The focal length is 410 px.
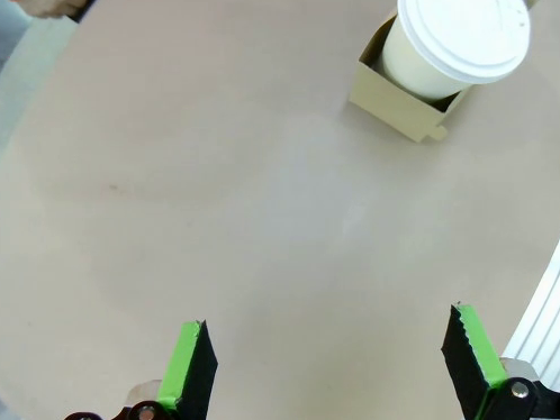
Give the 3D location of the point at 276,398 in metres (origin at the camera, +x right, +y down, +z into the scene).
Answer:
(-0.006, 0.185, 0.373)

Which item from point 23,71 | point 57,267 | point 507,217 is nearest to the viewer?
point 507,217

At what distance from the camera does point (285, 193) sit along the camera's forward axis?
38.9 cm

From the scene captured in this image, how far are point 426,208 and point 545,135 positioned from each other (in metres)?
0.167

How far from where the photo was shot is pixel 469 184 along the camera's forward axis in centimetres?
37.6

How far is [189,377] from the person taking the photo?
10.9 centimetres

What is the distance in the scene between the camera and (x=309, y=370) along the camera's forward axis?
37.3cm

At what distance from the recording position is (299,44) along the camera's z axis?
40.2cm

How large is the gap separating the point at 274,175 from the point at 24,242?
301mm

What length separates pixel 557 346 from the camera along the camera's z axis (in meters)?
0.481

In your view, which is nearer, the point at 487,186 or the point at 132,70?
the point at 487,186

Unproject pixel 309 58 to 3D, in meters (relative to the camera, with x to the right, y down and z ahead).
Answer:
(0.029, -0.156, 0.400)

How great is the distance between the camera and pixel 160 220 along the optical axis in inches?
15.64

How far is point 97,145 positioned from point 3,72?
5.036 ft

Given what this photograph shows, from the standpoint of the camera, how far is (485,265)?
14.47 inches

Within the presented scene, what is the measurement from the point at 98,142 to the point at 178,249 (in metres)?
0.150

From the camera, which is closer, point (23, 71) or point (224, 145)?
point (224, 145)

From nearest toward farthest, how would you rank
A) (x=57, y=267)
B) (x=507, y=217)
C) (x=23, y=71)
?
(x=507, y=217) < (x=57, y=267) < (x=23, y=71)

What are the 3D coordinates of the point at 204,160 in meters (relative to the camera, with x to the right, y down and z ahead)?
(-0.076, -0.050, 0.399)

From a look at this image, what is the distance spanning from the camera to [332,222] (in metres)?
0.383

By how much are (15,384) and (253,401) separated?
0.305 metres

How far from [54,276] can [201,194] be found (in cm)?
19.5

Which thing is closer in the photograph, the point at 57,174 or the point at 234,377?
the point at 234,377
